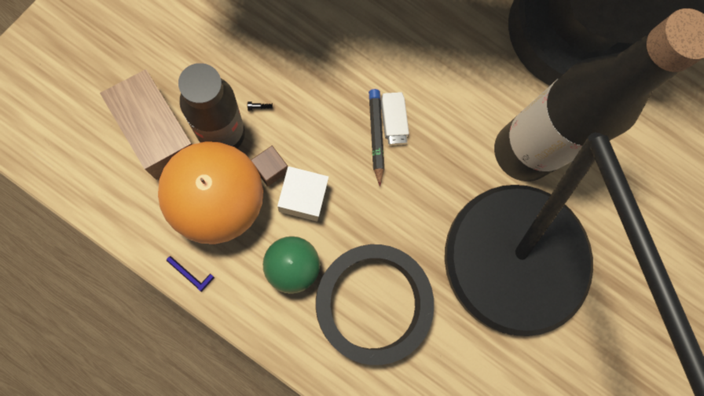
The range from the camera to the block @ (x=146, y=121) is 18.2 inches.
Out of the point at (x=105, y=291) and the hex key @ (x=190, y=276), closest to the camera is the hex key @ (x=190, y=276).
Along the camera's viewing axis, the ball @ (x=291, y=264) is 17.4 inches out.
The range from the camera to the point at (x=640, y=203) is 21.0 inches.
The distance from the camera to the point at (x=466, y=290) comes out to 19.0 inches.
The actual distance between the hex key @ (x=190, y=276) and the block @ (x=146, y=121) is close to 5.3 inches.
